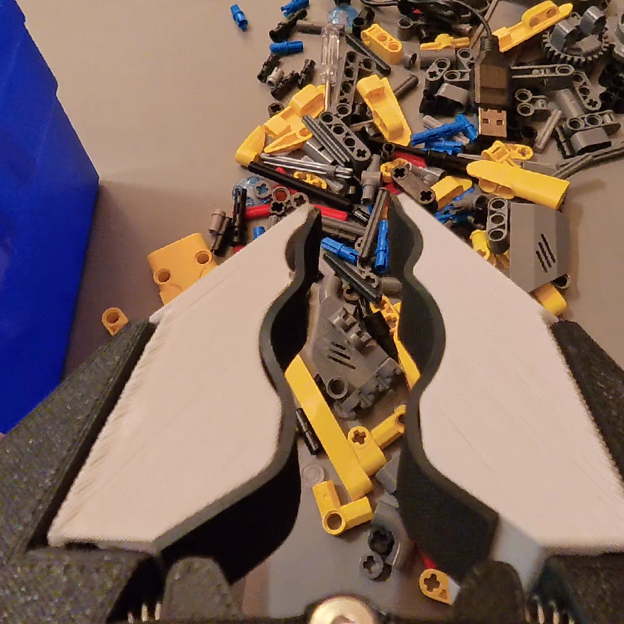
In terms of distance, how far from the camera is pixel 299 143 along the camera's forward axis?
0.786ft

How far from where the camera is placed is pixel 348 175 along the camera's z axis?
0.748 feet

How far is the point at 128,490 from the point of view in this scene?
72mm

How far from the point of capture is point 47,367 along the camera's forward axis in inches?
8.07

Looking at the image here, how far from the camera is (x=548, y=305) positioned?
200 mm

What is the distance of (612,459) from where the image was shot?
0.236ft

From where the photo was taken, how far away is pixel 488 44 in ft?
0.767
